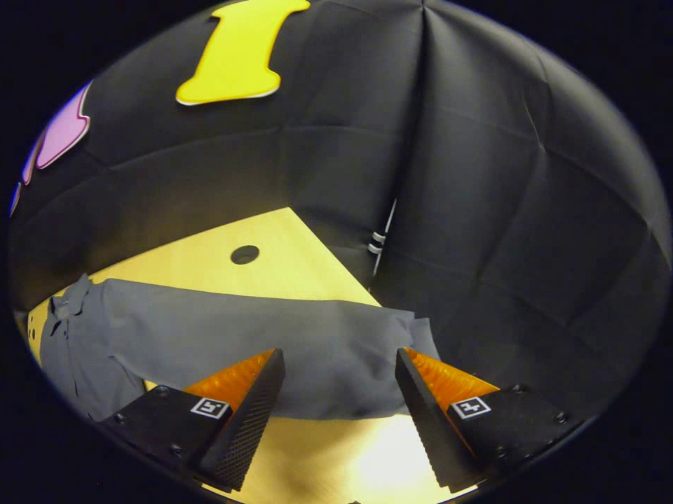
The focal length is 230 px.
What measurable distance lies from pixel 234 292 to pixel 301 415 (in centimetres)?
21.5

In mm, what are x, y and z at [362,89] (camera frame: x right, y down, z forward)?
(48, -364, 332)

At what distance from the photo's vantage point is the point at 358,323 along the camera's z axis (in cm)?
25.0

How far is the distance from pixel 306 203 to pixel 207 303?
339mm

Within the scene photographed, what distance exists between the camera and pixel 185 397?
0.062m

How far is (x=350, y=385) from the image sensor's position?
0.616 feet

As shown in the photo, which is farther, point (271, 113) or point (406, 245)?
point (406, 245)

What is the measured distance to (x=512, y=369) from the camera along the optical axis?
1.366 feet

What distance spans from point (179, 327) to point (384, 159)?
52.6 cm

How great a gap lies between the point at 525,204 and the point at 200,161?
610 mm

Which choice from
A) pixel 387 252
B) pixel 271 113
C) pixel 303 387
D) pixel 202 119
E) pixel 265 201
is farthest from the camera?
pixel 387 252

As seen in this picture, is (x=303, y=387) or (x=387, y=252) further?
(x=387, y=252)

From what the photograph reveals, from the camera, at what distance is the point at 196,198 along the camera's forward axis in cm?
36.3

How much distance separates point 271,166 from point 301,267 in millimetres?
240

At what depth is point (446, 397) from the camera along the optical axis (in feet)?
0.243

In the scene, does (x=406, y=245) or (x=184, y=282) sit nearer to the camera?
(x=184, y=282)

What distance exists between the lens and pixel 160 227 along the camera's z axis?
35.3 cm

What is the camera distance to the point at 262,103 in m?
0.283

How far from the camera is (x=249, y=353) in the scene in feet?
0.726

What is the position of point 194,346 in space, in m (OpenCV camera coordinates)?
(-0.182, 0.134, 0.221)

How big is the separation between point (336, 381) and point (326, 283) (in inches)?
6.43

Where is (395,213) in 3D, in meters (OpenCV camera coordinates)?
(0.137, -0.101, 0.504)

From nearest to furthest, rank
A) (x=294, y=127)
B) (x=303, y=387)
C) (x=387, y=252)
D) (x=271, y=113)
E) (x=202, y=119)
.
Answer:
1. (x=303, y=387)
2. (x=202, y=119)
3. (x=271, y=113)
4. (x=294, y=127)
5. (x=387, y=252)
